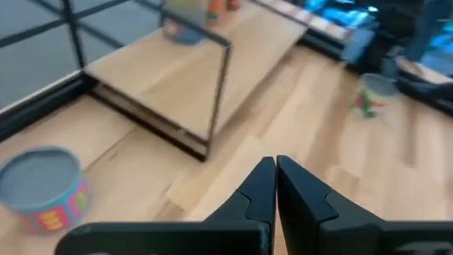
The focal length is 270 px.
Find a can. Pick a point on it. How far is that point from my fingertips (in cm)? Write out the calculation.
Where the fingertips would meet: at (275, 168), depth ≈ 11.0 cm
Can: at (39, 188), depth ≈ 24.0 cm
Ahead = object depth − fingertip depth = 24.0 − 11.0 = 13.0 cm
Right of the fingertips ≈ -19.8 cm
Down from the fingertips ≈ 4.1 cm
Distance = √(ahead² + right² + down²) = √(13.0² + (-19.8)² + 4.1²) = 24.0 cm
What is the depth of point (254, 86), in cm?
42.5
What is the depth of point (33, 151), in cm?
25.5
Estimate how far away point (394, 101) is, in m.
0.57
